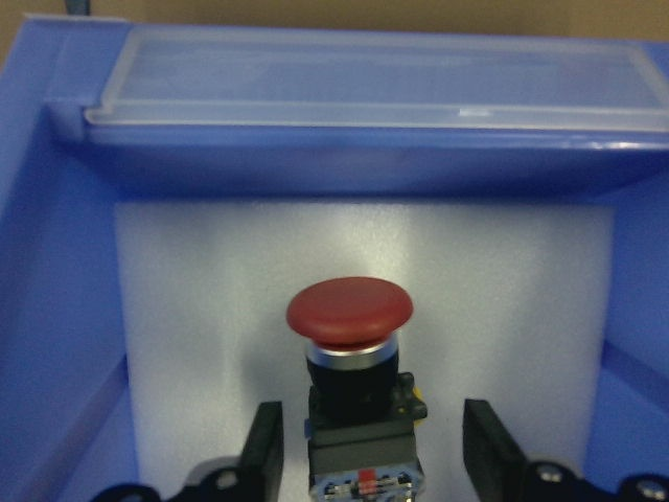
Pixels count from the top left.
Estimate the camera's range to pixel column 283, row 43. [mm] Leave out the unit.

134

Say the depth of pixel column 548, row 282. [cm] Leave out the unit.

17.9

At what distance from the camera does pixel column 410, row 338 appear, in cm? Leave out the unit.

18.0

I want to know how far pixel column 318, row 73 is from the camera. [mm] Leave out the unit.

129

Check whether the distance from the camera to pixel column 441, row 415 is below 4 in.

no

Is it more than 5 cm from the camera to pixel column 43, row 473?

yes

